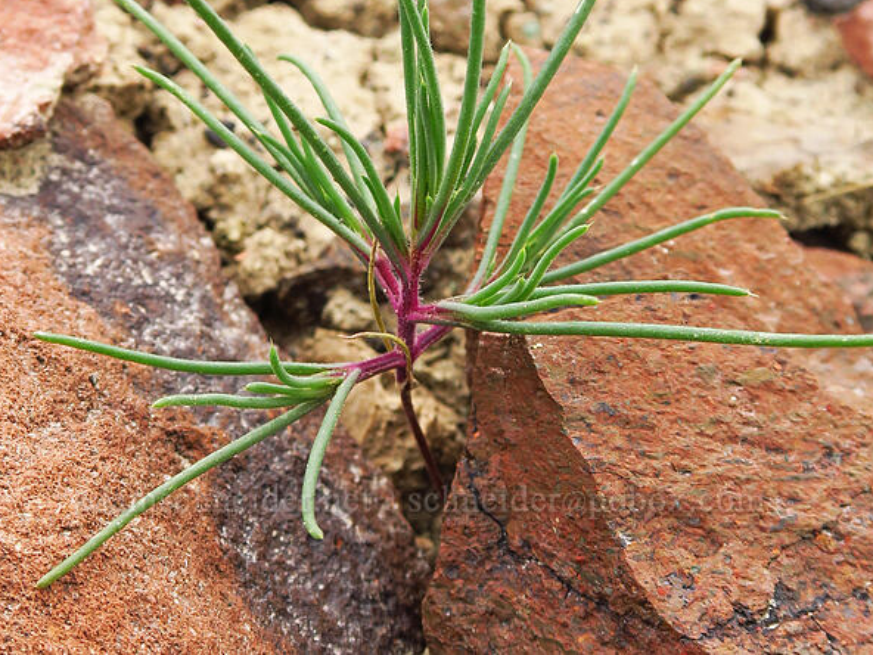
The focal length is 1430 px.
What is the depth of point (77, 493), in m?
0.11
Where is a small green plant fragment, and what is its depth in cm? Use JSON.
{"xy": [432, 188], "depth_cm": 11.7}
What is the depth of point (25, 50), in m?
0.13
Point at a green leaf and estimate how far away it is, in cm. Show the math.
Location: (320, 453)
Endpoints: (305, 528), (347, 372)
Size in pixels = √((347 − 305)² + (528 − 372)²) = 162 px
Actual size ≈ 1.2 cm
Distance from the camera = focal length × actual size / size in pixels = 1430 × 1.2 / 162 = 10.6 cm
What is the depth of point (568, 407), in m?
0.12
